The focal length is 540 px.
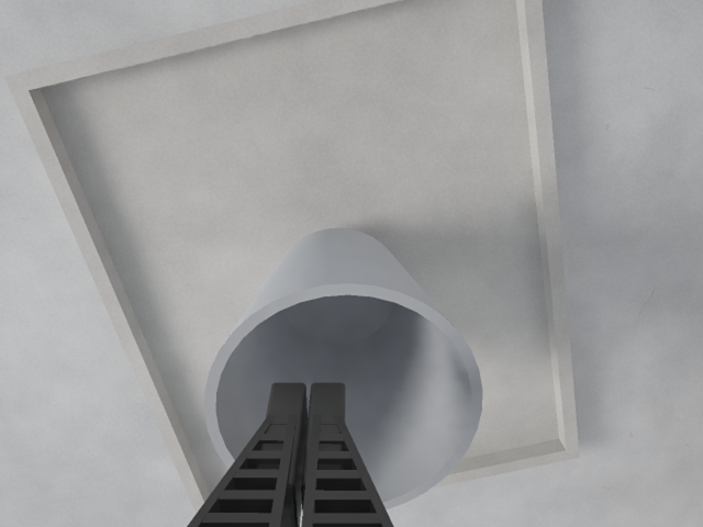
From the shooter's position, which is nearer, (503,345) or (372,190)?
(372,190)

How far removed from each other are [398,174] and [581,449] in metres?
0.161

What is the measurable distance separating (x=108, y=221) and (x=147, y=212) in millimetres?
15

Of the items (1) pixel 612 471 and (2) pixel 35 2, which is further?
(1) pixel 612 471

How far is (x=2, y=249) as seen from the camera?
20.7 centimetres

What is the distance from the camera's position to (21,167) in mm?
196

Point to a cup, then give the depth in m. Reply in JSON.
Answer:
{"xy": [358, 348], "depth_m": 0.216}

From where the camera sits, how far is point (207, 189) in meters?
0.199

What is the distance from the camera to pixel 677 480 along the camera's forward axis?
0.265 meters

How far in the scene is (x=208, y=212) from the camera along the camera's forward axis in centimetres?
20.2

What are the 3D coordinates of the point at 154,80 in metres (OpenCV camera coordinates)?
(-0.067, -0.062, 0.184)

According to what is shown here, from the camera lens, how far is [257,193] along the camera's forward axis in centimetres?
20.0

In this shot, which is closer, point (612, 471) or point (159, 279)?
point (159, 279)

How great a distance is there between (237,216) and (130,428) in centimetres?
11.2

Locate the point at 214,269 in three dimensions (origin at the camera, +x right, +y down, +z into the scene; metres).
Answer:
(-0.053, 0.002, 0.210)

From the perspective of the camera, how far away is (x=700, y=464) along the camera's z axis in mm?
263

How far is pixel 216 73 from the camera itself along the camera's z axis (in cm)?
18.4

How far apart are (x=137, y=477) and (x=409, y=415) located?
147 millimetres
